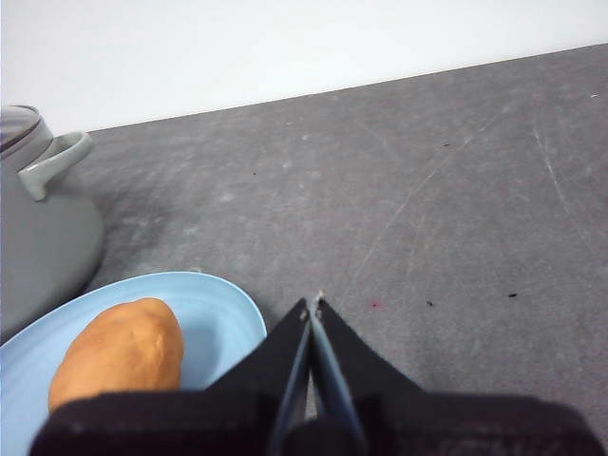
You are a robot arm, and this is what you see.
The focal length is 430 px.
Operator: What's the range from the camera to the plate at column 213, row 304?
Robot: around 0.315 m
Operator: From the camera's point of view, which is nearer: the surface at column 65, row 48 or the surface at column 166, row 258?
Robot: the surface at column 166, row 258
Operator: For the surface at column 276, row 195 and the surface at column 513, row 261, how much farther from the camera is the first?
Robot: around 0.153 m
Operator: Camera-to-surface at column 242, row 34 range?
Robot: around 0.681 m
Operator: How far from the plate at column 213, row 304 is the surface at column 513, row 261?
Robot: around 0.217 m
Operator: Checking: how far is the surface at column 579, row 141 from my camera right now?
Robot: around 0.423 m
